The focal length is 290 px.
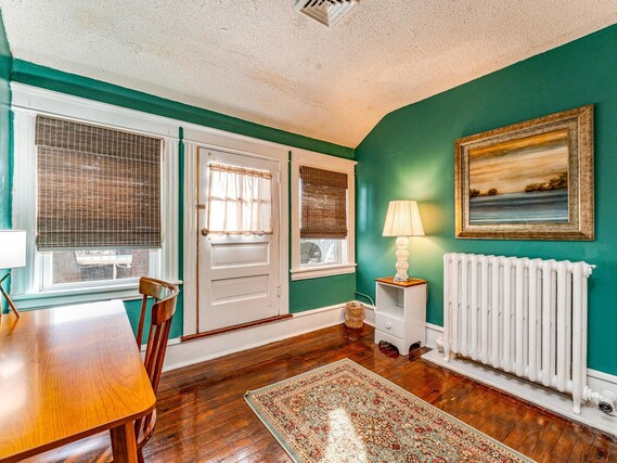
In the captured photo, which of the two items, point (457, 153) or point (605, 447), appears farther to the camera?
point (457, 153)

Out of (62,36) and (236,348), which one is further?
(236,348)

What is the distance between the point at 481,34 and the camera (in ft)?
6.50

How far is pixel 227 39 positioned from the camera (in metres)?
2.02

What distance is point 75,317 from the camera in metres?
1.43

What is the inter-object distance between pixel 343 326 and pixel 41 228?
290 centimetres

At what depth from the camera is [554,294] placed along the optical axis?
76.0 inches

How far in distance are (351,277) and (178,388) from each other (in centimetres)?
225

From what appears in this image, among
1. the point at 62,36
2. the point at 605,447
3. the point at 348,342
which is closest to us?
the point at 605,447

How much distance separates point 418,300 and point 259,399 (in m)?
1.66

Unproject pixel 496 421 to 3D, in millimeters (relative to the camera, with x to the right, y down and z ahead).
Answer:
(1145, 1157, 1758)

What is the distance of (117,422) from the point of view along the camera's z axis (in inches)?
25.4

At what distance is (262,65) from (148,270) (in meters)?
1.93

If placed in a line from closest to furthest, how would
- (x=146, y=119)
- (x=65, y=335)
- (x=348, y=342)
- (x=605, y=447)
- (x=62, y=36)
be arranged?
1. (x=65, y=335)
2. (x=605, y=447)
3. (x=62, y=36)
4. (x=146, y=119)
5. (x=348, y=342)

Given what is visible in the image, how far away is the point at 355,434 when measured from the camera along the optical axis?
5.43 ft

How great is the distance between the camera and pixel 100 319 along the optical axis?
1.39 m

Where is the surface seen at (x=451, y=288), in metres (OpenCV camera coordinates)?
(1.22, 0.49, 2.46)

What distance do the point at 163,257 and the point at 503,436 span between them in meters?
2.64

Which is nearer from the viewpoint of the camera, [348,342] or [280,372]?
[280,372]

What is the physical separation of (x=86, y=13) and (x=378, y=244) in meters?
3.11

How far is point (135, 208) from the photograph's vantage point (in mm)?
2345

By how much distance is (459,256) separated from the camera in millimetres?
2417

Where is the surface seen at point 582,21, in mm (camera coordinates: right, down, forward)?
(1766, -1352, 1846)
